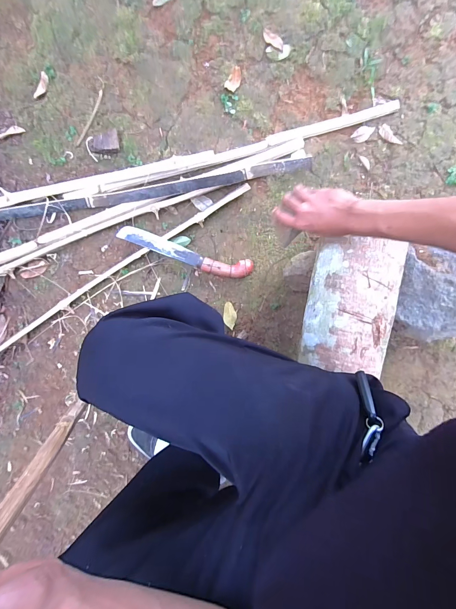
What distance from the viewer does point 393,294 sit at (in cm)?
54.0

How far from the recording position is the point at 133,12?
767mm

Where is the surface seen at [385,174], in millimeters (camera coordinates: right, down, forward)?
(413, -342, 777)

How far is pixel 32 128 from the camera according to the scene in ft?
2.54

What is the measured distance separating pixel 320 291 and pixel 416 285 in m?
0.23

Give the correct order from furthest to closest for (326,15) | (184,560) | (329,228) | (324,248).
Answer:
(326,15) → (324,248) → (329,228) → (184,560)

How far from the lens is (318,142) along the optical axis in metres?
0.78

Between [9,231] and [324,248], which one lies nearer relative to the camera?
[324,248]

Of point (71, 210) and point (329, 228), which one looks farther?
point (71, 210)

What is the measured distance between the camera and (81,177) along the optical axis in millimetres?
782

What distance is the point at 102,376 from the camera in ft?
1.06

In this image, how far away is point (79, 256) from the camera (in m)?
0.79

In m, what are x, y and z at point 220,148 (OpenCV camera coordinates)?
(-0.021, -0.418, 0.796)

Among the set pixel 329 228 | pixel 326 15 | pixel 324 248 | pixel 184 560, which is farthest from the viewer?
pixel 326 15

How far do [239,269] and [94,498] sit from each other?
28.63 inches

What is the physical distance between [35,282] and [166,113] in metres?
0.57

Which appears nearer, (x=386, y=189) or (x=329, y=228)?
(x=329, y=228)

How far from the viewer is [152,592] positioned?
319mm

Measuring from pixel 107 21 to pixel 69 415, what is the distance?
950mm

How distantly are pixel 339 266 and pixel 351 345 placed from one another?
0.14 meters

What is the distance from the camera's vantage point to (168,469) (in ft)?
1.82

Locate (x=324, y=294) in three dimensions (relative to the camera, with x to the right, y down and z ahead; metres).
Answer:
(0.182, -0.019, 0.559)

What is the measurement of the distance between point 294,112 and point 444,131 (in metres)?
0.39
